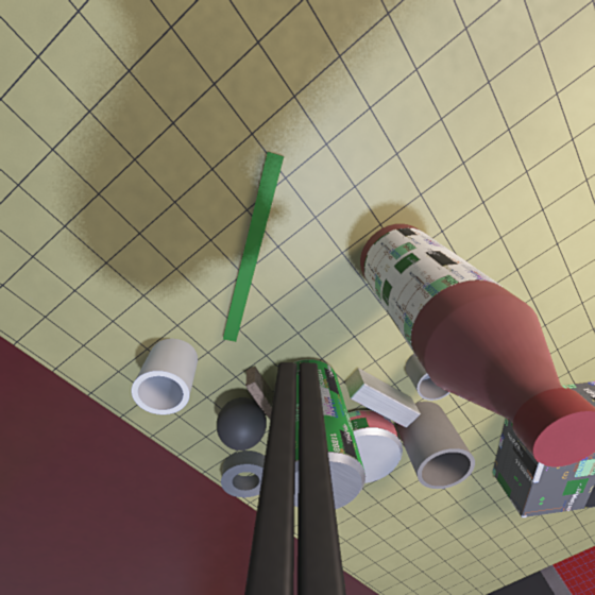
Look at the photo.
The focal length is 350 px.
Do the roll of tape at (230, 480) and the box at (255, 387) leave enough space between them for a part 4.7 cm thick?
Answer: Yes.
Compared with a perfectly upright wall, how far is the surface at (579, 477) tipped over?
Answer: 90°.
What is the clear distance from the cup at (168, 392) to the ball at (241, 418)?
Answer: 4.3 cm.
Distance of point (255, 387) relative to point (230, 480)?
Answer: 14.5 cm.
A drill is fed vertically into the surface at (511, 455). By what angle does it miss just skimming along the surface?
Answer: 0°.
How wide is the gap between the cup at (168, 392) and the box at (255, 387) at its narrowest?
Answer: 4.9 cm.
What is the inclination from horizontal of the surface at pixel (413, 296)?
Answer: 90°.
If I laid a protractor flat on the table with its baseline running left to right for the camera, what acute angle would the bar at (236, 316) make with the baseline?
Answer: 74°.
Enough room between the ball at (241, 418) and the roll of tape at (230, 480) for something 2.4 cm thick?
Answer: Yes.
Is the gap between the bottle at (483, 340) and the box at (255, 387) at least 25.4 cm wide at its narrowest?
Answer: No.
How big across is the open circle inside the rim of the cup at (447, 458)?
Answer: 5.1 cm.
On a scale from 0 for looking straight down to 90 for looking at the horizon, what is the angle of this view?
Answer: 27°.
